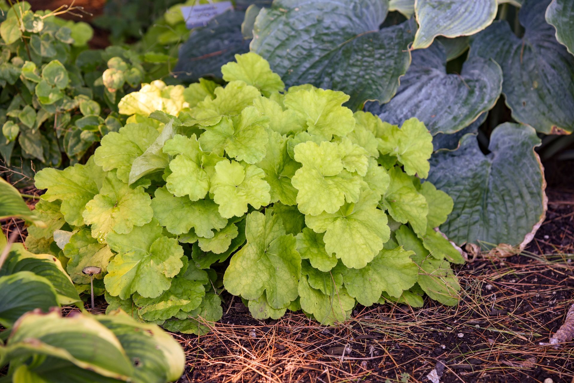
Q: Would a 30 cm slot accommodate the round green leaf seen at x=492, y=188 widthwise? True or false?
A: True
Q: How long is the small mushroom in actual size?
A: Approximately 4.2 cm
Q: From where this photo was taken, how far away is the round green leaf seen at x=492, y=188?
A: Approximately 78.4 cm
